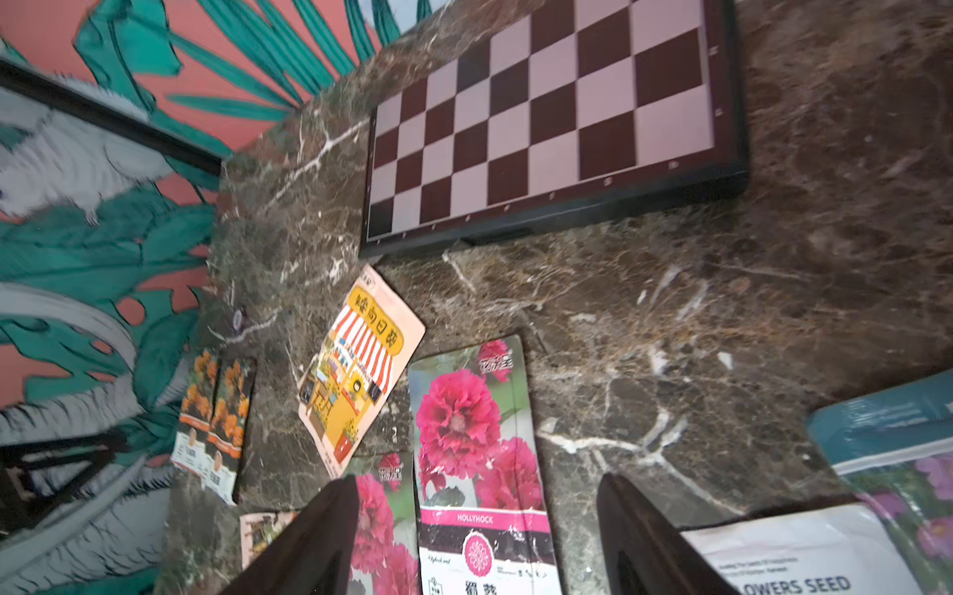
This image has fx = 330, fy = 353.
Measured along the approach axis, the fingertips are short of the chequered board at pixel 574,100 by 18 centimeters.
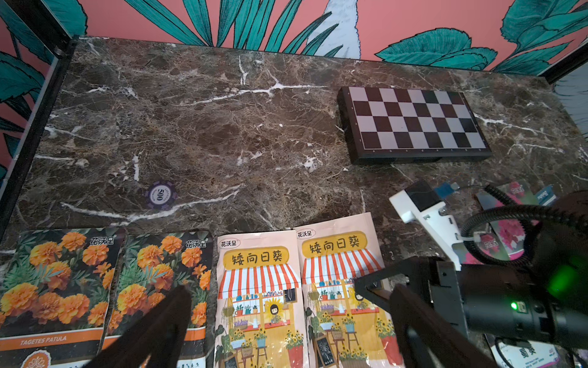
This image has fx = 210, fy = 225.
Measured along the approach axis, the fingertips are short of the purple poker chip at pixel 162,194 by 19 centimeters.
